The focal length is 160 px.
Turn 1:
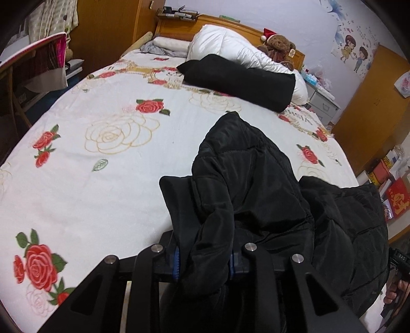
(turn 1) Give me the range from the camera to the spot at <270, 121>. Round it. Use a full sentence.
The distance between the lens and the spot at <270, 121> is 56 centimeters.
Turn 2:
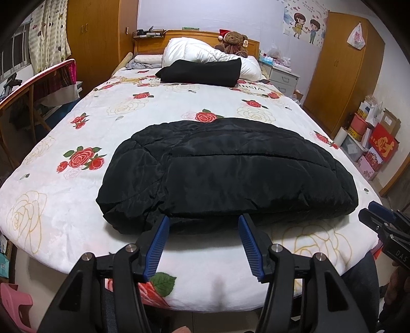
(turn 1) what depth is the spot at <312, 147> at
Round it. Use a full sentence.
Looking through the camera, the spot at <312, 147> is about 55 centimeters away.
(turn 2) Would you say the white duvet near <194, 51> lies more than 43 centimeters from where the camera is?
yes
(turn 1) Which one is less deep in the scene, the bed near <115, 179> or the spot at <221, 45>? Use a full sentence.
Comparing the bed near <115, 179> with the spot at <221, 45>, the nearer to the camera is the bed near <115, 179>.
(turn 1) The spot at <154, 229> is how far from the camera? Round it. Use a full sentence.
The spot at <154, 229> has a depth from the camera of 22 centimeters.
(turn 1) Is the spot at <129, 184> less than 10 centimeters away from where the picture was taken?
no
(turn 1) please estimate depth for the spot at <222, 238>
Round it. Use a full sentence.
Looking through the camera, the spot at <222, 238> is about 8 centimeters away.
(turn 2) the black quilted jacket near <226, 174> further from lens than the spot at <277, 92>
no
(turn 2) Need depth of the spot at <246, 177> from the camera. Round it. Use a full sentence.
Measured from the camera, the spot at <246, 177> is 18 centimeters away.
